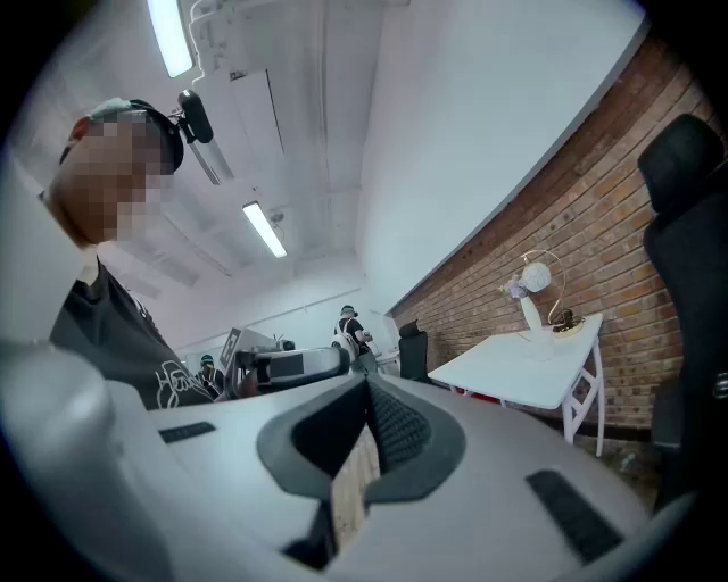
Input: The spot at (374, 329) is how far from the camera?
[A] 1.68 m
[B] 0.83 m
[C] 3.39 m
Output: [C]
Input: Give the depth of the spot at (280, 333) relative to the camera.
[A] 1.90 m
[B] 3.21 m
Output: [B]
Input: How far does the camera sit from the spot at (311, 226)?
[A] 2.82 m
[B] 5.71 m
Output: [A]
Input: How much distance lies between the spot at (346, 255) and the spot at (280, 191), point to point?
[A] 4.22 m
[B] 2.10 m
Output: [B]
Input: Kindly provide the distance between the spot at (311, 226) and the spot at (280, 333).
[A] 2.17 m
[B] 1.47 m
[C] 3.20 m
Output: [A]
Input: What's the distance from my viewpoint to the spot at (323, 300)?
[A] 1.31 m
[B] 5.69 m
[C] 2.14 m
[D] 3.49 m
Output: [D]
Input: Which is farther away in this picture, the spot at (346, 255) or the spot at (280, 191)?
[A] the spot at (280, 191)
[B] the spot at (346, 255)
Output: [B]
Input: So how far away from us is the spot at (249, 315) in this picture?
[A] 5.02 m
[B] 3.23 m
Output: [B]
